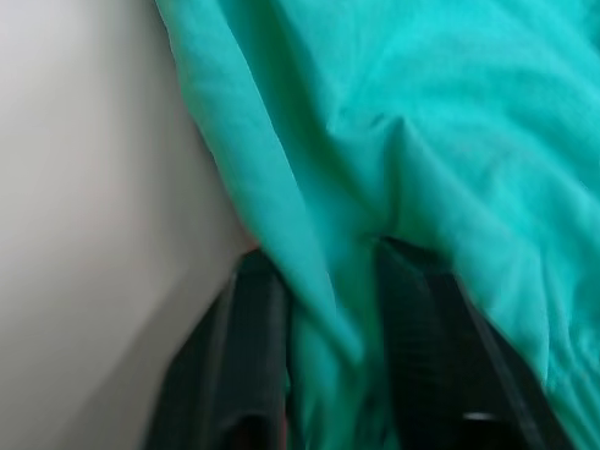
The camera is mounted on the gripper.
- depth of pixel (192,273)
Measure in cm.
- 8.9 centimeters.
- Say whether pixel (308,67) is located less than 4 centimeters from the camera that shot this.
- No.
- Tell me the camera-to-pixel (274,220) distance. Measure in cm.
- 8.3 centimeters.
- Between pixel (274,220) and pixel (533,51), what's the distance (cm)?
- 9.0 centimeters.
